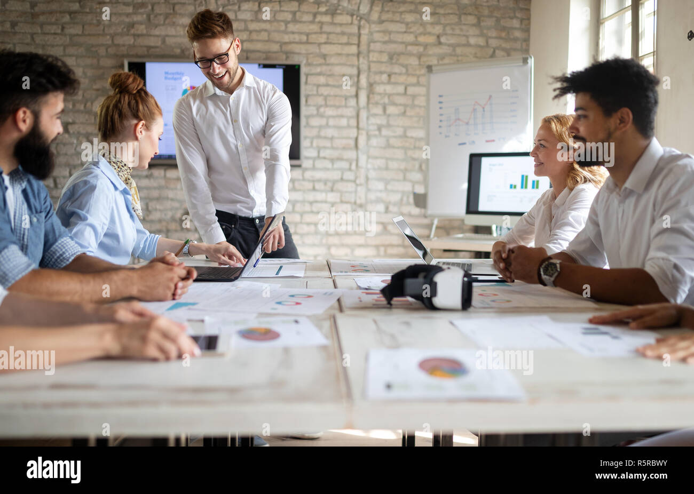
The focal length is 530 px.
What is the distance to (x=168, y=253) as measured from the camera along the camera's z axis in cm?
166

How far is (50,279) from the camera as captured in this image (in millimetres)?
1163

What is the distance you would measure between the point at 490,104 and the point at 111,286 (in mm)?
3476

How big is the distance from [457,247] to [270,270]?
1954 mm

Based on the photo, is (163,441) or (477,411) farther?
(163,441)

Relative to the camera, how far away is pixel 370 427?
65cm

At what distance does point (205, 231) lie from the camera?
247cm

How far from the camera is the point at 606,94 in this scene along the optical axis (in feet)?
5.08

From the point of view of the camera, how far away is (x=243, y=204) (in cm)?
271

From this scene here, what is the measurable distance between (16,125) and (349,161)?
379cm

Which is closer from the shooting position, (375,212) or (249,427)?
(249,427)

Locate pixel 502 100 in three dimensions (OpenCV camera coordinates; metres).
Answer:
(1.17, -1.10, 4.02)

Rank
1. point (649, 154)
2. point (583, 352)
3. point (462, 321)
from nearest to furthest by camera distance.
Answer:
point (583, 352) < point (462, 321) < point (649, 154)

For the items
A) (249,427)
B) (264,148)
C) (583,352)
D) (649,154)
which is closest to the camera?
(249,427)

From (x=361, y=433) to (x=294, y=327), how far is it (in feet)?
5.09

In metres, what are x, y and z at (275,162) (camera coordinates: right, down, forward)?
(-0.34, -0.41, 2.56)

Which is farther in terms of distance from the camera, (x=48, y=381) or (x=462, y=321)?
(x=462, y=321)

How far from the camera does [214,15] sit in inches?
92.8

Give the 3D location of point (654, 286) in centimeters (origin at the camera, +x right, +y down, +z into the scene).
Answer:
(72, 9, 125)

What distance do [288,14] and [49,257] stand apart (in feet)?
12.4

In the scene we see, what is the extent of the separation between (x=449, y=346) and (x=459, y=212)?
11.3 ft

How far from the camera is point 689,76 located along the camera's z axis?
2844 millimetres

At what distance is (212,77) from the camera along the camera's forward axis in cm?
251
